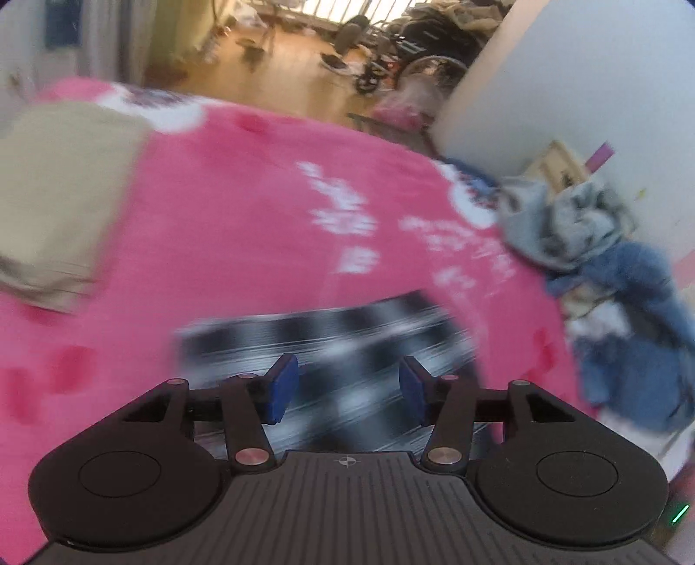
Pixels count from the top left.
3D distance between the pink flower-print blanket located at (260,208) and the black-and-white plaid cloth garment located at (330,330) (millimeters): 167
nearest to cam (the black-and-white plaid cloth garment located at (330,330)|pixel (580,154)): black-and-white plaid cloth garment located at (330,330)
pixel (424,145) distance from viewpoint (millimeters): 1482
depth at pixel (475,188) (millimeters): 548
distance between pixel (580,154) and pixel (373,263) (millimeters): 1496
camera depth of the pink flower-print blanket located at (260,208) (millimeters): 343
d_depth(pixel (373,263), pixel (444,349)) (millimeters): 68
pixel (474,95) camera depth (millimeters): 1218
